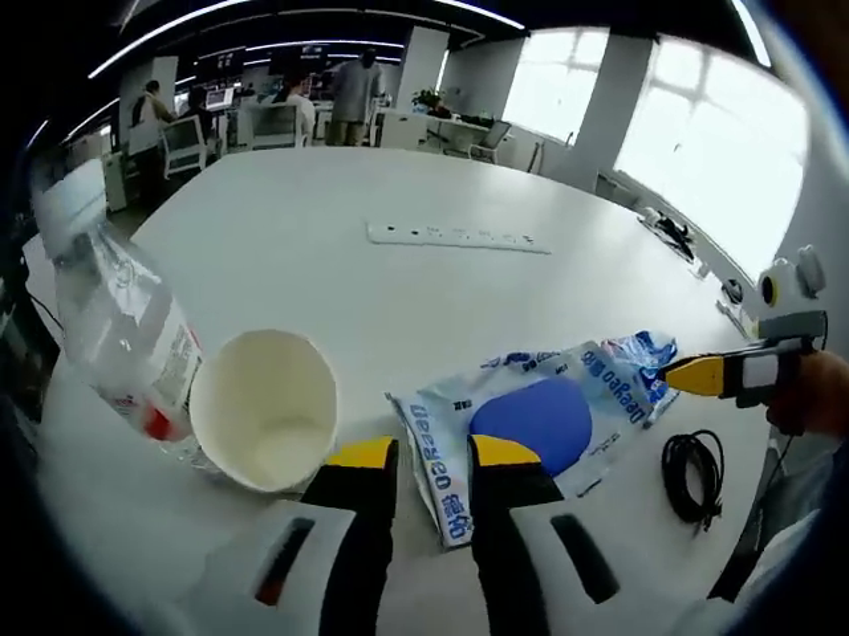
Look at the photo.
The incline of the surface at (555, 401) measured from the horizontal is 1 deg.
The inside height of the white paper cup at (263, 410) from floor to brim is 7.9 cm.
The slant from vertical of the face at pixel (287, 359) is 13 deg.
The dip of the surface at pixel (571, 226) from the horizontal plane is 0 deg.
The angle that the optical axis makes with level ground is 44 deg.
